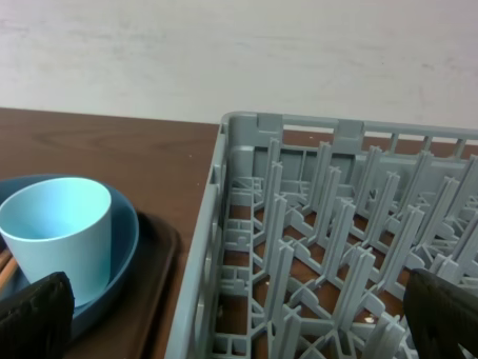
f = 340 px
With pixel x increasing to the right, is the image centre's x minus the light blue cup's x-coordinate negative or positive? Answer in JSON. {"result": "positive"}
To get rid of the light blue cup with a single half-width crop, which side should I cut away, left or right? Answer in JSON. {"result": "left"}
If the camera wanted to lean toward the brown tray at [111, 345], which way would it lean, left or right? Answer in JSON. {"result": "left"}
To push the brown tray at [111, 345] off the nearer of the photo's left and right edges, which side of it do I poke, right or left? Answer in JSON. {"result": "right"}
